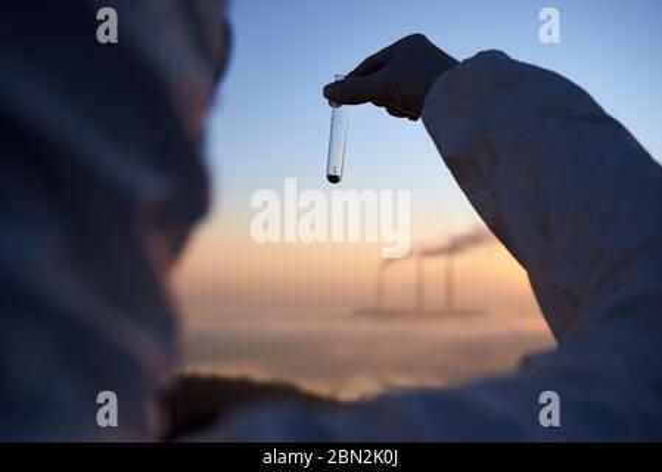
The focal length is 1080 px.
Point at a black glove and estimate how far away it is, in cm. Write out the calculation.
Location: (394, 77)
Edge pixels: (329, 101), (450, 56)
Apparent span = √((450 − 329)² + (101 − 56)²) = 129 px
Physical span ≈ 15.0 cm
Depth = focal length × physical span ÷ apparent span = 1080 × 15.0 ÷ 129 = 125.6 cm
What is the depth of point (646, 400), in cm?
77.1
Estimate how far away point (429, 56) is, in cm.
124.9
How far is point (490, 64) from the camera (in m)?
1.06
